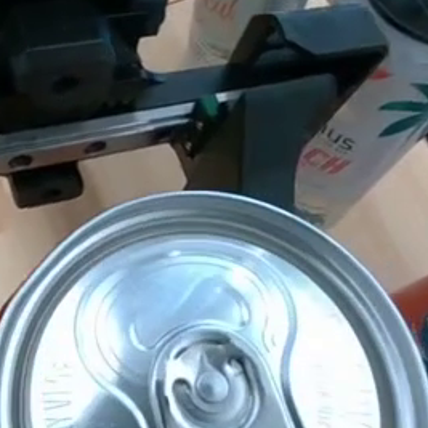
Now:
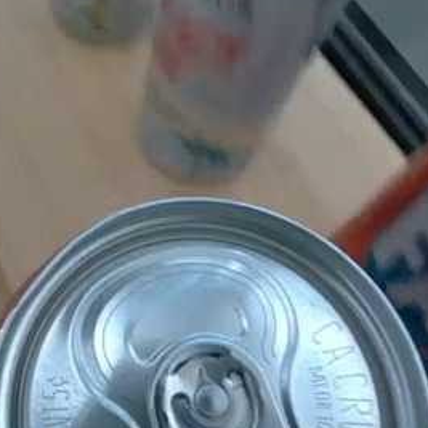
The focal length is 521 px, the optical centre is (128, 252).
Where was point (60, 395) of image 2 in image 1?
moved
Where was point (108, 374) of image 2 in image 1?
moved
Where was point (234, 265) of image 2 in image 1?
moved
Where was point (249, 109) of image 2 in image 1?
[346, 196]
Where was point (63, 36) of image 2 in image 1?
hidden
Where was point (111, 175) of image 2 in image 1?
hidden
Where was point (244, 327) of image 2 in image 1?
moved
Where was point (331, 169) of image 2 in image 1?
[409, 224]
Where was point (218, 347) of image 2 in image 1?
moved
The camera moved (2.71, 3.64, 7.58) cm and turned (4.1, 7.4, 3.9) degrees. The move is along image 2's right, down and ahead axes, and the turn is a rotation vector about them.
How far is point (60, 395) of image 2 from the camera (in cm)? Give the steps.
In image 1: it moved, so can't triangulate
Depth by eye ≈ 6.3 cm
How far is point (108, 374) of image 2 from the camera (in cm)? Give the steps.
In image 1: it moved, so can't triangulate
Depth by eye ≈ 6.4 cm
